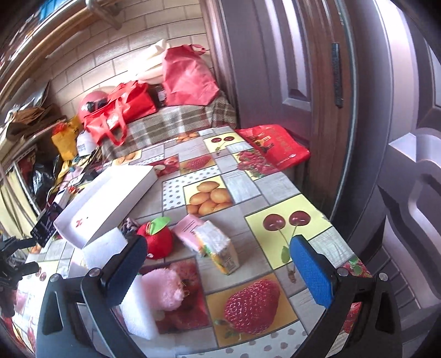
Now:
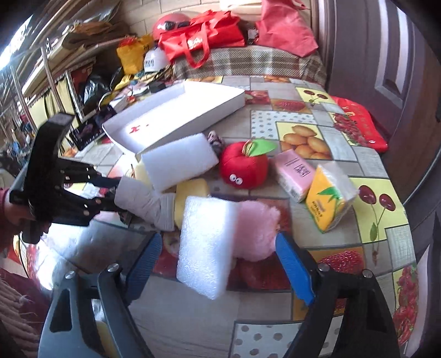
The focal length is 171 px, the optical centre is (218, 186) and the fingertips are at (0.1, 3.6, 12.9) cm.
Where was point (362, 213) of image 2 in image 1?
[269, 242]
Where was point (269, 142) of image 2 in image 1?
[164, 219]
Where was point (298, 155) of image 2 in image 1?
[195, 217]
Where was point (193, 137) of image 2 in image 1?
[111, 231]
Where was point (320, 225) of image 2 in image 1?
[221, 270]
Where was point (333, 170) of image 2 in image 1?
[207, 229]
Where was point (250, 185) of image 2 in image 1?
[161, 255]
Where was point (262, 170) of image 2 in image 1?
[166, 241]
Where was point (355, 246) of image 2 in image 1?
[266, 274]
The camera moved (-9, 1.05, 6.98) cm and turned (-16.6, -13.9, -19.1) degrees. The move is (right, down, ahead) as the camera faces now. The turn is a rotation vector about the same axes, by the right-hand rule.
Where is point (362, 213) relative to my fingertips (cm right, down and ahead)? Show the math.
Match in image 1: (269, 242)
Lens distortion: too large to triangulate
Depth by eye ≈ 17.8 cm
Right of the camera ≈ 20.9 cm
Down from the camera ≈ 4.0 cm
From the fingertips = (right, down, depth) - fingertips = (20.9, 4.0, 17.8) - (0.1, 3.6, 12.9) = (20.8, 0.4, 4.9) cm
Between the fingers? no
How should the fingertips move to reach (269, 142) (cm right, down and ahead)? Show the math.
Match in image 1: (164, 219)
Lens distortion: too large to triangulate
Depth by eye ≈ 21.2 cm
Right of the camera ≈ 6.7 cm
Down from the camera ≈ -5.8 cm
From the fingertips = (right, down, depth) - fingertips = (6.7, -5.8, 21.2) - (0.1, 3.6, 12.9) = (6.6, -9.4, 8.3) cm
Between the fingers? no
